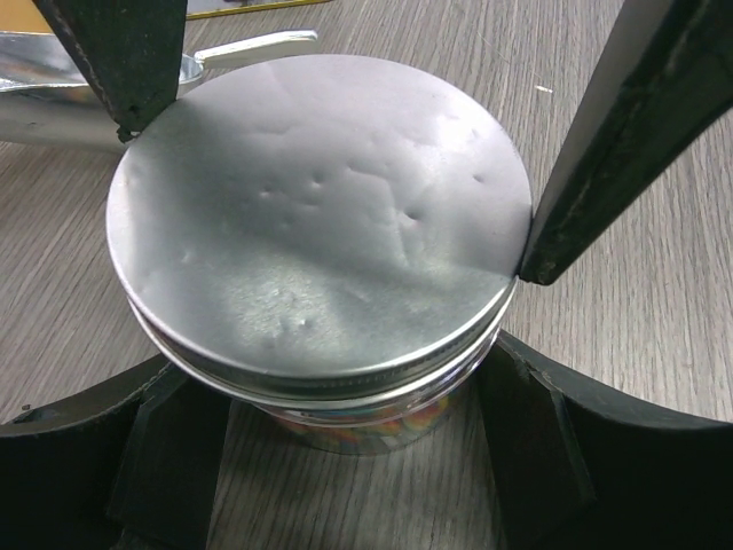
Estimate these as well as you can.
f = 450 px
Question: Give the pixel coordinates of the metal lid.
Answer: column 320, row 217

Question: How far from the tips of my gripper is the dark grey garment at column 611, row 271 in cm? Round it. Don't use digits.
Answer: Not in frame.

